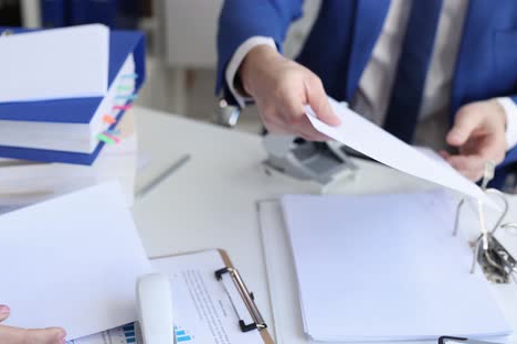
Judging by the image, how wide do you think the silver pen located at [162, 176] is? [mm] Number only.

9

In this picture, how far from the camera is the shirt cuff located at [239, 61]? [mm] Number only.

1160

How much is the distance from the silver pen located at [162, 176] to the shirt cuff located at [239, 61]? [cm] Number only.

18.3

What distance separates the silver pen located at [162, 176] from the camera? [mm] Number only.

1182

